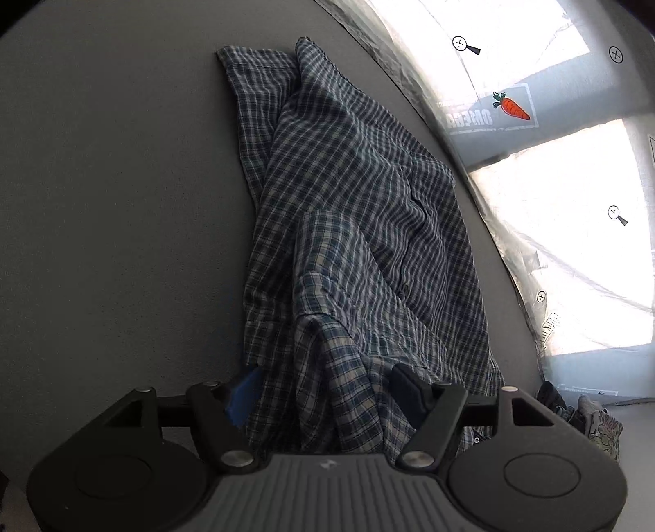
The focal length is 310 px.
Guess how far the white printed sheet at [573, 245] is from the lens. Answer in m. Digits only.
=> 0.451
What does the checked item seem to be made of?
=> It seems to be made of soft woven fabric.
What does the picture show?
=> It shows a gripper over a rumpled checked garment on a grey surface, beside a pale printed sheet.
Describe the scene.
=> A crumpled dark blue and white checked cloth, which looks like a shirt, lies on a plain grey surface. A black and grey gripper reaches in from the bottom edge, with its fingers by the cloth. At the upper right is a pale, shiny sheet printed with a carrot and small magnifying-glass symbols, lit by bright patches of light.
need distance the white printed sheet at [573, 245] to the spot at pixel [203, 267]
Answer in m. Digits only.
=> 0.634
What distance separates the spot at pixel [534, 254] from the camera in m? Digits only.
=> 0.532
